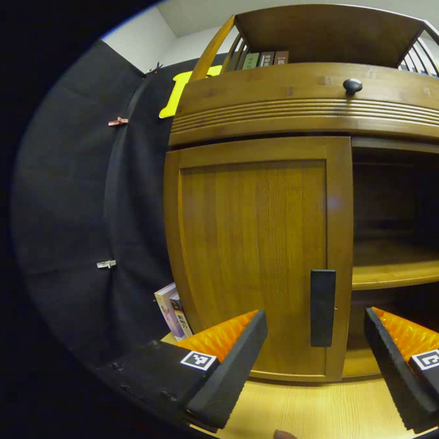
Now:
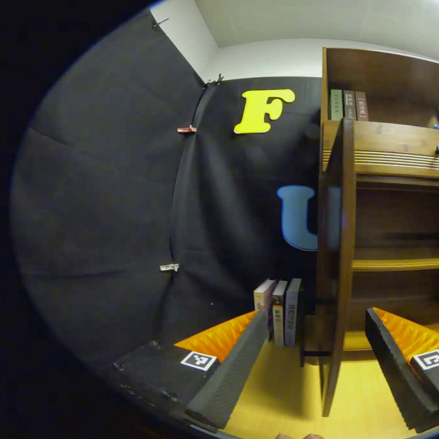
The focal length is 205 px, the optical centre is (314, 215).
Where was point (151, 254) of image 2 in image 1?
[85, 252]
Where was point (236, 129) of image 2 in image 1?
[161, 114]
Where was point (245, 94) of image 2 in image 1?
[176, 78]
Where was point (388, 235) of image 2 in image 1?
hidden
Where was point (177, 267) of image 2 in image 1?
[113, 263]
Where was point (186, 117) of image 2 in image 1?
[118, 110]
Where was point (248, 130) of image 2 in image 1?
[171, 113]
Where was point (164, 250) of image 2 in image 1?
[99, 247]
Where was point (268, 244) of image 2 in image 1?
hidden
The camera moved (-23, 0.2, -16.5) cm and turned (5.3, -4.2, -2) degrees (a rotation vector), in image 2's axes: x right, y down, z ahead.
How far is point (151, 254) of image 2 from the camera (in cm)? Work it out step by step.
Same point in image 1: (85, 252)
Lens distortion: too large to triangulate
Depth ≈ 61.8 cm
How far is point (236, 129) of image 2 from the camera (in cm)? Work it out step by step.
Same point in image 1: (161, 114)
Lens distortion: too large to triangulate
Depth ≈ 87.8 cm
